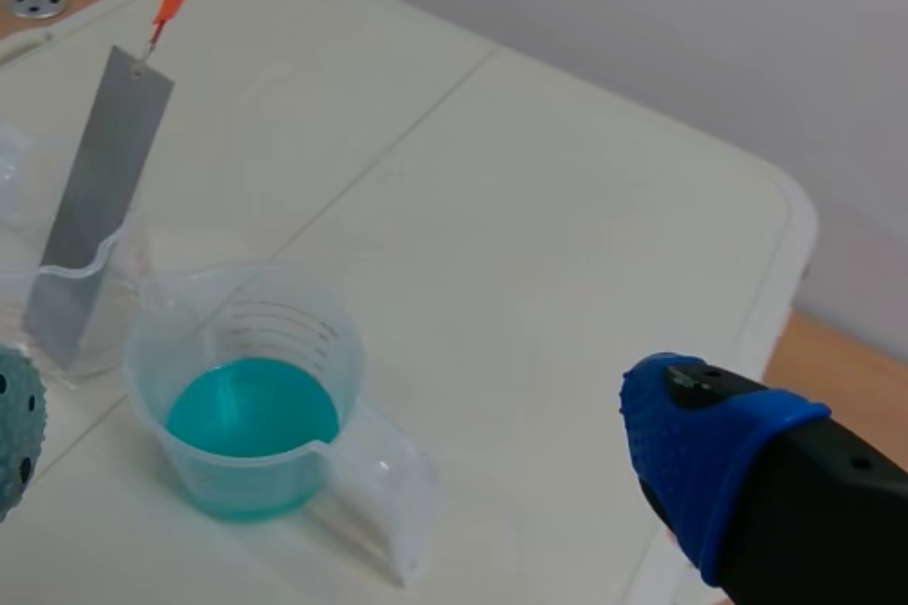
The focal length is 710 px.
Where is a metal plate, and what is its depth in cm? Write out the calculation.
Pixel: (31, 6)
Opposite edges: (6, 3), (68, 3)
Size in pixels = 68 − 6 = 62 px
Real size ≈ 7.6 cm
Depth = focal length × real size / size in pixels = 710 × 7.6 / 62 = 87.0 cm
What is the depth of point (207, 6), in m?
0.569
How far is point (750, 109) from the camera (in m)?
0.646
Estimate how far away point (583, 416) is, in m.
0.389
